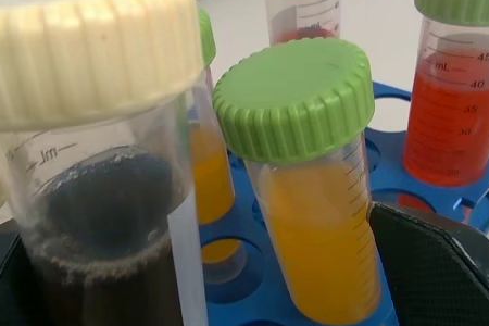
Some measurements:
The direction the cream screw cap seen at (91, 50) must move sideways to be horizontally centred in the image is right.
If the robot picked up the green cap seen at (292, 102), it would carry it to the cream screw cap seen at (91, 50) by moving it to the left in the frame.
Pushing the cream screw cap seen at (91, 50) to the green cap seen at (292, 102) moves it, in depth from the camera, farther
